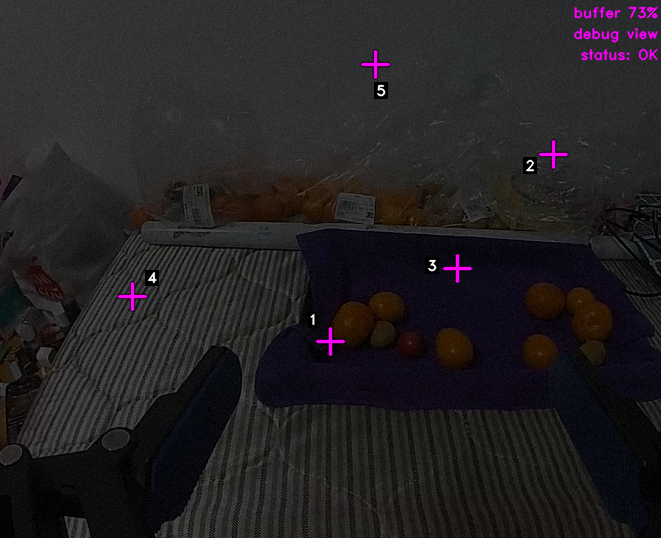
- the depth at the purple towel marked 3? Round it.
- Around 47 cm.
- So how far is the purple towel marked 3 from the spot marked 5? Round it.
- My estimate is 30 cm.
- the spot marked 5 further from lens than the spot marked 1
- Yep
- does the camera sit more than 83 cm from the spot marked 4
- Nope
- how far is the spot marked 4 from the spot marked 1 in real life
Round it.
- Straight line: 24 cm.
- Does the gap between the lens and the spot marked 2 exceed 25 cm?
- Yep
